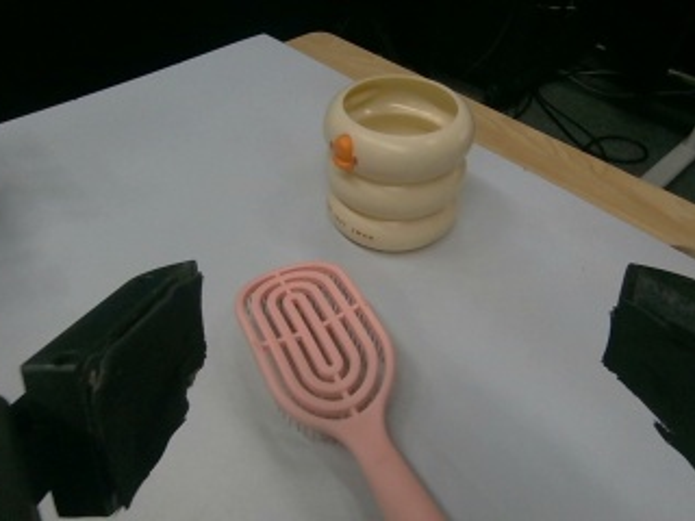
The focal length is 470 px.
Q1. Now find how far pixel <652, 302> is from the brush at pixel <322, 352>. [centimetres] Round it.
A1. 21 centimetres

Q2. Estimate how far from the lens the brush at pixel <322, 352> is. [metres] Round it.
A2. 0.27 metres

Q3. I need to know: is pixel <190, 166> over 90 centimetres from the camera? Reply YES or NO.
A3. NO

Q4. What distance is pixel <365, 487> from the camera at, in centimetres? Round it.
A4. 25 centimetres

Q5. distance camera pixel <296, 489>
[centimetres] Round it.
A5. 25 centimetres

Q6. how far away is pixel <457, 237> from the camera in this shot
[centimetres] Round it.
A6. 37 centimetres

